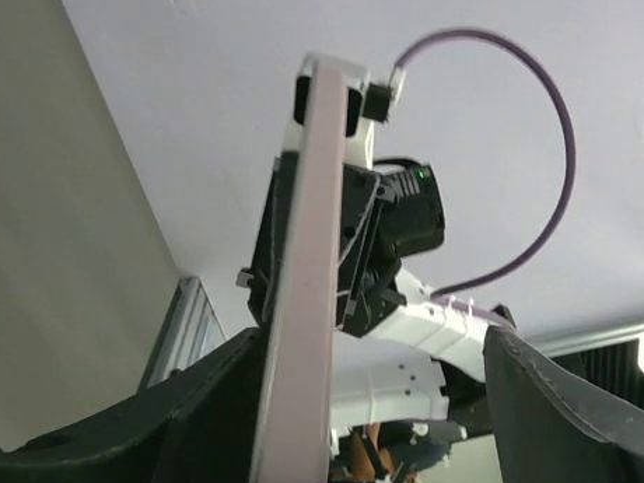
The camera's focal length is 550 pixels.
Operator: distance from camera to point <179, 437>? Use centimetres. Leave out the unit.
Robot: 8.6
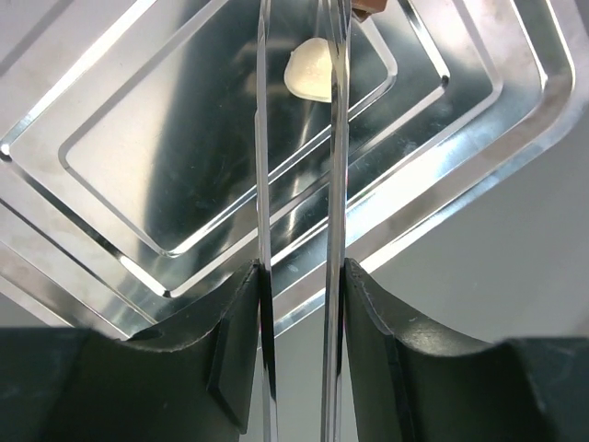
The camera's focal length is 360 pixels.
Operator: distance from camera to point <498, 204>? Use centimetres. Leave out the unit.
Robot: 23.3
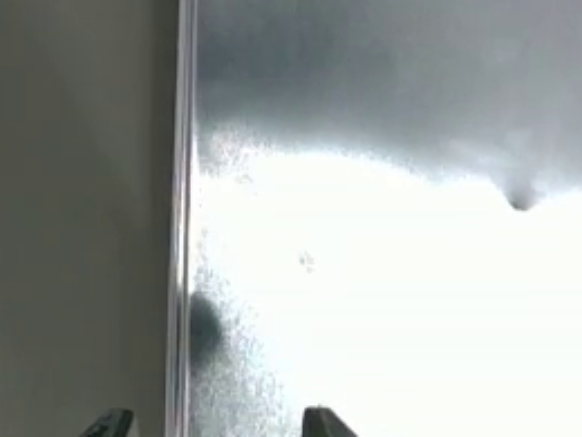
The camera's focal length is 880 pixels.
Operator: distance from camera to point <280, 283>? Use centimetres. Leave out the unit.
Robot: 18.2
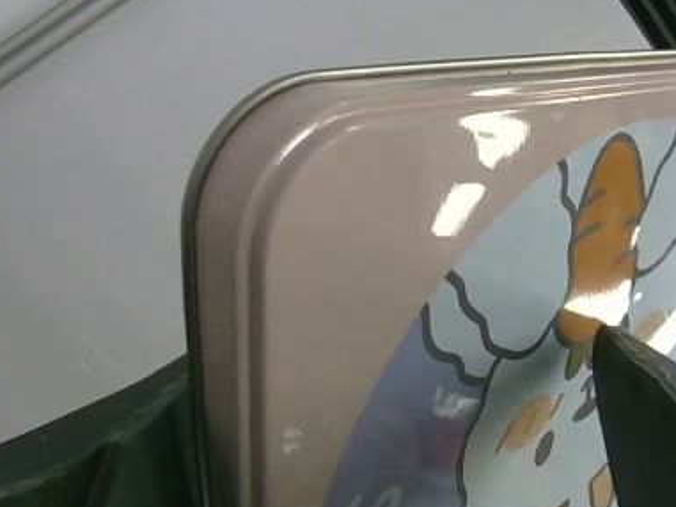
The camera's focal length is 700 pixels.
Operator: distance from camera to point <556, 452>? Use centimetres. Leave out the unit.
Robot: 15.6
